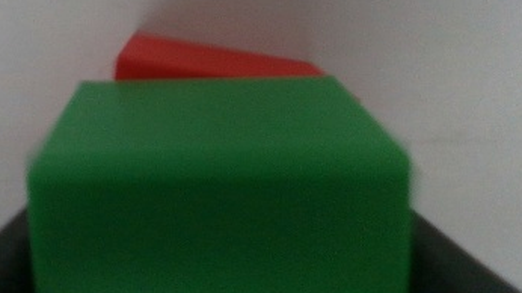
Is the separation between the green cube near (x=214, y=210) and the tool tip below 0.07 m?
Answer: Yep
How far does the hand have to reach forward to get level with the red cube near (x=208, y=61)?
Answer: 6.3 cm
